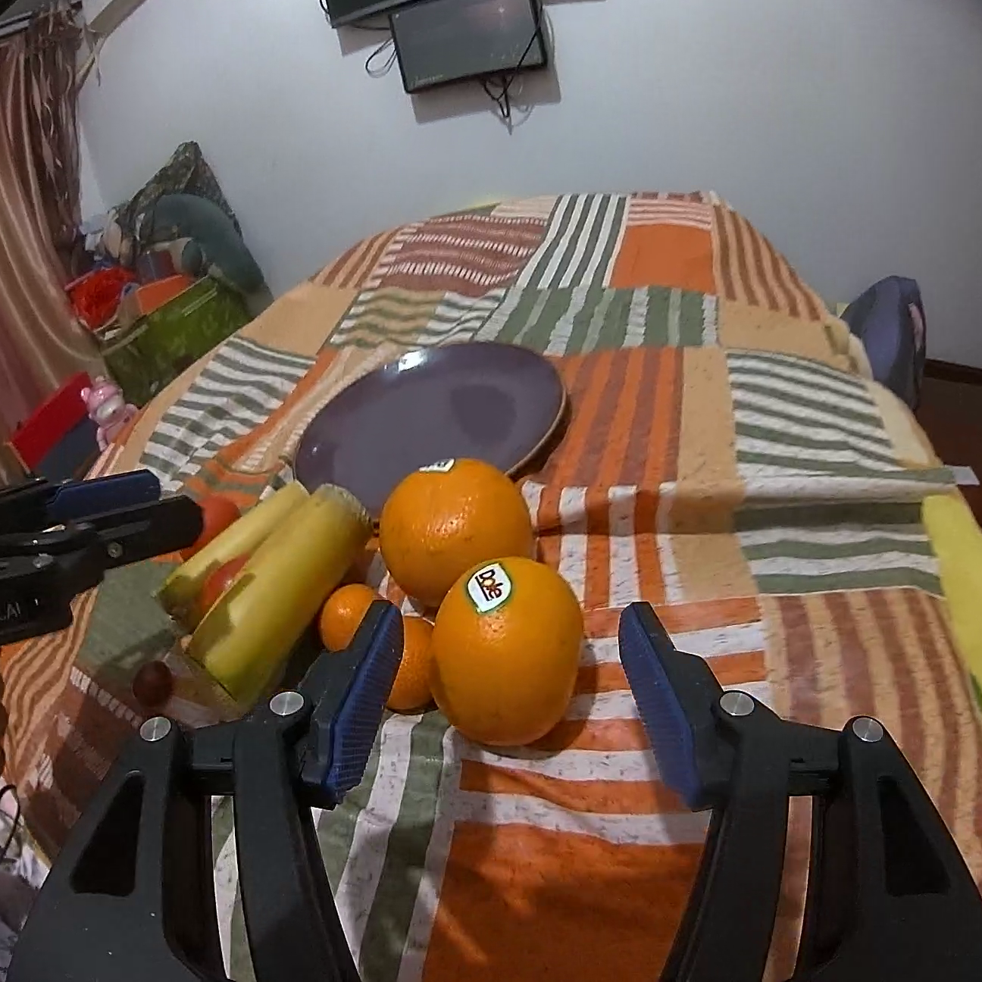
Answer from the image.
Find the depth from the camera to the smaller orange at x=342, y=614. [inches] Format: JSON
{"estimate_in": 7.2}
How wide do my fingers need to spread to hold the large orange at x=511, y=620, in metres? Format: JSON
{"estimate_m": 0.046}
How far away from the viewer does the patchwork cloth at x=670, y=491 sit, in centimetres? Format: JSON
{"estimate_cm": 20.8}
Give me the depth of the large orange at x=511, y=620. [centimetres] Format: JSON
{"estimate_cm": 13.1}
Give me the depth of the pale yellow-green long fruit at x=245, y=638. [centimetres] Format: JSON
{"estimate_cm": 15.2}
